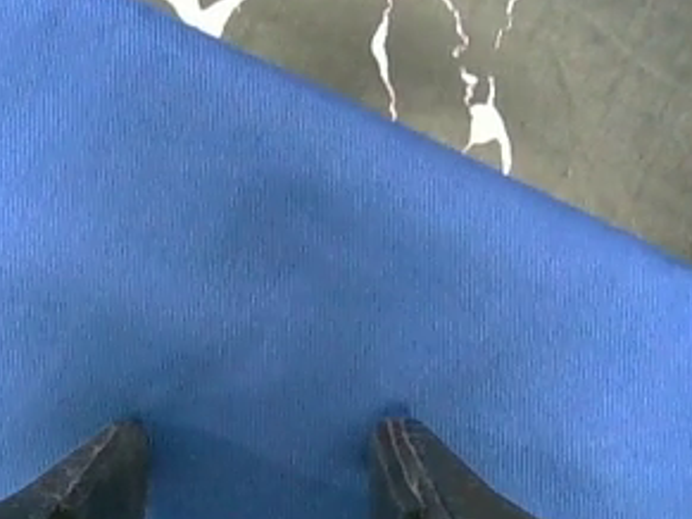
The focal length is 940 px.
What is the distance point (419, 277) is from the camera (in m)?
0.150

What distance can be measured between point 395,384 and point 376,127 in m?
0.041

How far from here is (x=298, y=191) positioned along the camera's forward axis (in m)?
0.147

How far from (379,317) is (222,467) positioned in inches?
1.39

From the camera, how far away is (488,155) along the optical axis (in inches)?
5.96

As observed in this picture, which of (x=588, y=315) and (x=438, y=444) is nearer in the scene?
(x=438, y=444)

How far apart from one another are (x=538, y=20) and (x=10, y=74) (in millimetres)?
82

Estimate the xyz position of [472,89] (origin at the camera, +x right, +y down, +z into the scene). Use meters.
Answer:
(0.020, -0.026, 0.151)

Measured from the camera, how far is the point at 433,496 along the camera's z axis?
0.105 metres

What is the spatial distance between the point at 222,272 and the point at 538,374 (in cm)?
5.4

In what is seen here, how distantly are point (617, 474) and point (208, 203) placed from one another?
0.080 m

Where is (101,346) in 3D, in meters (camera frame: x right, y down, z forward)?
(-0.039, 0.014, 0.146)

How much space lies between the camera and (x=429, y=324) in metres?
0.150

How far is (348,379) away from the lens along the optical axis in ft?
0.492

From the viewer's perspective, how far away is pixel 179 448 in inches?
5.89

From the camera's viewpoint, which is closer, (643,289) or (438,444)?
(438,444)

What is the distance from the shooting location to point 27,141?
0.469ft

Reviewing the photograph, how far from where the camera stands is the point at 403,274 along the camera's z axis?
14.9 cm

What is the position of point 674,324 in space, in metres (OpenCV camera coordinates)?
(0.053, 0.011, 0.152)

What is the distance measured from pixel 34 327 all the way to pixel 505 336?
2.95 inches
